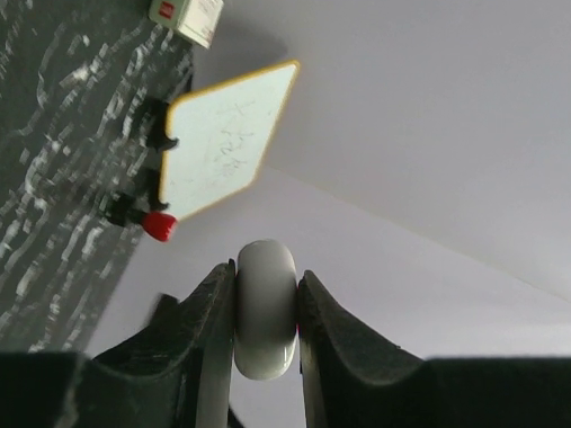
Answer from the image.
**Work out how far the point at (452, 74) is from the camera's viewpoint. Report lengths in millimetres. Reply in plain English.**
Looking through the camera, the point at (452, 74) is about 546 millimetres away.

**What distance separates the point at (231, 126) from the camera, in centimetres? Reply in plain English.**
The z-distance from the camera to the point at (231, 126) is 62.4 centimetres.

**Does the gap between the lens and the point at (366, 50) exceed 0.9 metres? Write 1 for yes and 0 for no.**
0

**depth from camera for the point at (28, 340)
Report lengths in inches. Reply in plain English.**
The distance between the lens and the point at (28, 340) is 17.2 inches.

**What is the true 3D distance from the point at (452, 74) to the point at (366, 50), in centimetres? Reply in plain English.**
Measured point to point, the point at (452, 74) and the point at (366, 50) are 10.9 centimetres apart.

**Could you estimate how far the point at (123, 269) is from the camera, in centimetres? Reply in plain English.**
The distance from the camera to the point at (123, 269) is 71.1 centimetres.

